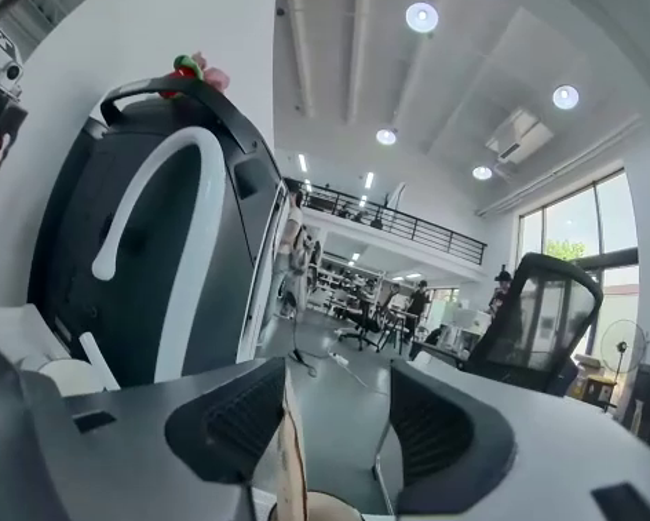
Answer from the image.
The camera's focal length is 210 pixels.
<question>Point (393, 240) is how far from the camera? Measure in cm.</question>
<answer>585.0 centimeters from the camera.</answer>
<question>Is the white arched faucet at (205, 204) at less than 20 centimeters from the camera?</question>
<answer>Yes.</answer>
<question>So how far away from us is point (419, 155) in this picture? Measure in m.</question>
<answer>It's 6.014 meters away.</answer>
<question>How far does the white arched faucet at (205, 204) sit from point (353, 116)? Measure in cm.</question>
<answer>~726.1 centimeters</answer>
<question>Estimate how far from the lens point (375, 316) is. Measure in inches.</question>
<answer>About 124.1 inches from the camera.</answer>
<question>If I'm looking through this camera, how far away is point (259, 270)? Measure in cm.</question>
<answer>I'd estimate 65.3 centimeters.</answer>
